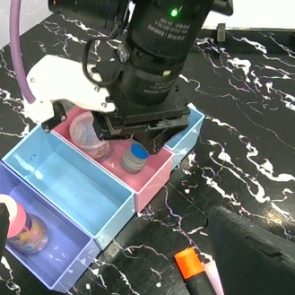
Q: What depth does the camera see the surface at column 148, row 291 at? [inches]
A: about 17.0 in
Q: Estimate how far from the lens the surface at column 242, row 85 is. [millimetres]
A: about 601 mm
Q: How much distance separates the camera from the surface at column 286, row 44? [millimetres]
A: about 649 mm
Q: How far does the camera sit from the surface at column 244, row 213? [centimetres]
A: about 48.7 cm
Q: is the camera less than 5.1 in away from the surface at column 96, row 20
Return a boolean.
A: false
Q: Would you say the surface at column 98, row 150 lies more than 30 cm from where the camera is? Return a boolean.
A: true
